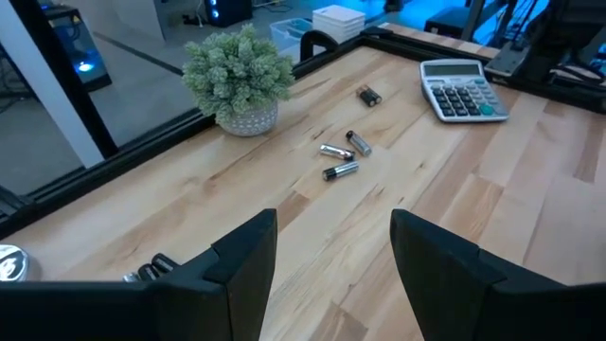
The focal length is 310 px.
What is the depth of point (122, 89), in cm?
251.8
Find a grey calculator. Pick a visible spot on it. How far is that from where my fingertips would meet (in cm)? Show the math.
Where the fingertips would meet: pixel (334, 227), depth ≈ 11.0 cm
Grey calculator: pixel (459, 94), depth ≈ 53.7 cm
Forward = object depth - fingertip depth = 53.7 - 11.0 = 42.7 cm
Right of the fingertips ≈ 26.0 cm
Down from the fingertips ≈ -15.9 cm
Distance = √(forward² + right² + down²) = √(42.7² + 26.0² + (-15.9)²) = 52.5 cm
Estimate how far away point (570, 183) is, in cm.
40.6
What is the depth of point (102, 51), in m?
3.079
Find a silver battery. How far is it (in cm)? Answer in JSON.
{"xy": [363, 147], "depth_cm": 44.5}
